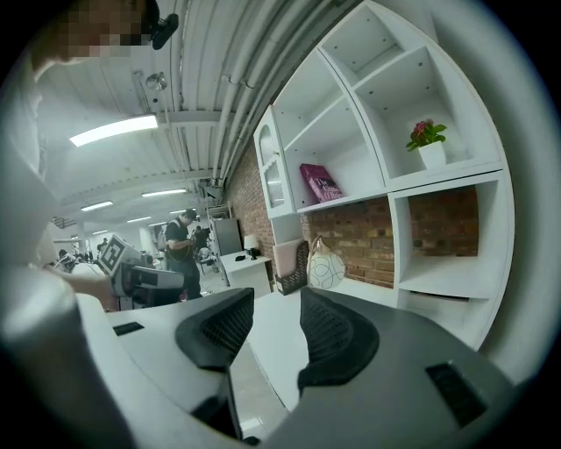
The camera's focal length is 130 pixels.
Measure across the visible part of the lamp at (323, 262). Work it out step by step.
Physical size ≈ 11.7 cm
Edge pixels: (308, 262), (343, 262)
Apparent size = 343 - 308 = 35 px
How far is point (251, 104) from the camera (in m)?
1.23
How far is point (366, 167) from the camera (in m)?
0.51
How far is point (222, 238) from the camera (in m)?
2.74
